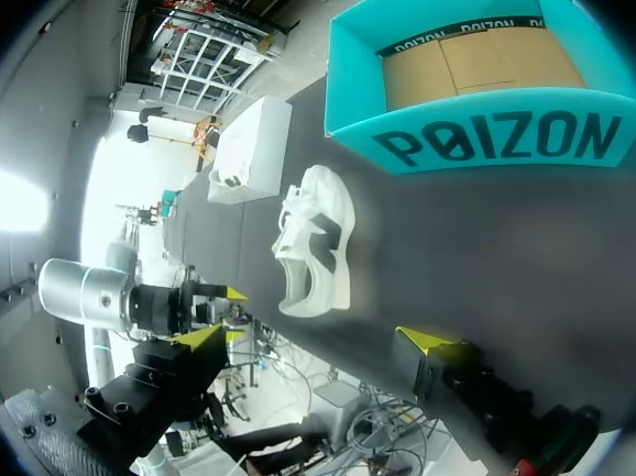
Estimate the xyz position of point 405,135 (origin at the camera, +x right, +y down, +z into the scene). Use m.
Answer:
(0.098, -0.115, 0.230)

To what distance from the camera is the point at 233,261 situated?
819mm

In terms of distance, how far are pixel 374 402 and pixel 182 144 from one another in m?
5.355

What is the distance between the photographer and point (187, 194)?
5.799ft

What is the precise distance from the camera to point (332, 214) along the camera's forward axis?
411 millimetres

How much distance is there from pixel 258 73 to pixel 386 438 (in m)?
4.678

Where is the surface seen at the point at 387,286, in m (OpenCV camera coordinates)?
(0.113, 0.078, 0.359)

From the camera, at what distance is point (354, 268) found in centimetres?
41.2

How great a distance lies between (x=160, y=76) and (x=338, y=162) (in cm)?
556.0

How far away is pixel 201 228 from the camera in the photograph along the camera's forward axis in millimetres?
1230

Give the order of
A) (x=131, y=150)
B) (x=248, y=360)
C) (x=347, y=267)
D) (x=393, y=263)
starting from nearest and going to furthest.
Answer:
(x=393, y=263) → (x=347, y=267) → (x=248, y=360) → (x=131, y=150)

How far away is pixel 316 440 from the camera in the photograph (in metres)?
0.895

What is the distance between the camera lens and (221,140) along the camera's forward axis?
80.2 centimetres

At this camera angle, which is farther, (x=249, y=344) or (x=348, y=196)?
(x=249, y=344)

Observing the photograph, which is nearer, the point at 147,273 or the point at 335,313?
the point at 335,313

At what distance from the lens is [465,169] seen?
0.895 ft

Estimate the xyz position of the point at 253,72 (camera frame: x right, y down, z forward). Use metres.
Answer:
(-1.126, -2.996, 3.276)

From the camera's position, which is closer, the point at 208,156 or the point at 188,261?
the point at 188,261

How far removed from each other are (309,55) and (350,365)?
2876 millimetres

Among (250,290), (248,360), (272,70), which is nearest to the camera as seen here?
(250,290)

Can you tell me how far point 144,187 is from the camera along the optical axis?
3.595m

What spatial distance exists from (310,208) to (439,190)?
217mm

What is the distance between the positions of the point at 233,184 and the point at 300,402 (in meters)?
1.791
